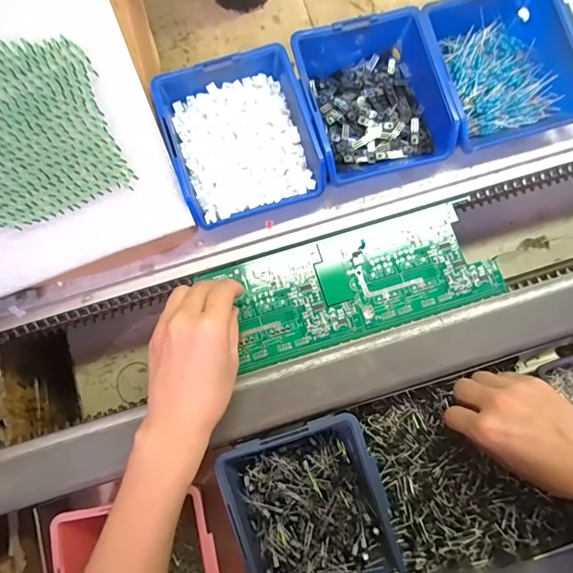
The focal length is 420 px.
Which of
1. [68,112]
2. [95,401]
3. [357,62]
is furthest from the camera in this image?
[95,401]

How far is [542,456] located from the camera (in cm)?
29.0

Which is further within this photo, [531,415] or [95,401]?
[95,401]

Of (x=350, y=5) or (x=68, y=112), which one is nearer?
(x=68, y=112)

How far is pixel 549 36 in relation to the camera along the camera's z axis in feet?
1.23

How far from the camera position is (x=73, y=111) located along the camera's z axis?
340mm

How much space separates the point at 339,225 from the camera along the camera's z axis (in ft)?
1.27

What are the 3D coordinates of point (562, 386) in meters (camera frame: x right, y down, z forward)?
(0.240, 0.087, 0.366)

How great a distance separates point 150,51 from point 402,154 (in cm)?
24.7

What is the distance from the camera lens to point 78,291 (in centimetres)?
37.0

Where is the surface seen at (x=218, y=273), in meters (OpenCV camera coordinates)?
(-0.062, -0.012, 0.384)

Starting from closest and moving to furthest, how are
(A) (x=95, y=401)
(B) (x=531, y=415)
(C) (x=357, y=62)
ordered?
1. (B) (x=531, y=415)
2. (C) (x=357, y=62)
3. (A) (x=95, y=401)

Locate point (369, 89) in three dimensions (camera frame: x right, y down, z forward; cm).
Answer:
(7.8, -18.5, 39.5)

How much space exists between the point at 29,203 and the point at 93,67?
124 mm

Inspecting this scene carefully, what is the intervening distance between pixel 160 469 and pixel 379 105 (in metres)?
0.35

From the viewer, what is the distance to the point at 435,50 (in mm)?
357

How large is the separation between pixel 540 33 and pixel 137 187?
38.5 centimetres

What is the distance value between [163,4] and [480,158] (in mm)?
345

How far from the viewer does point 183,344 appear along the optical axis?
0.29 m

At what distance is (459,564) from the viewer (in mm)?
351

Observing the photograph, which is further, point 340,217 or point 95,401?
point 95,401

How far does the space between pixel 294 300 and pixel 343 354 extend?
6.4 centimetres

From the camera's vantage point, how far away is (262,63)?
1.190ft
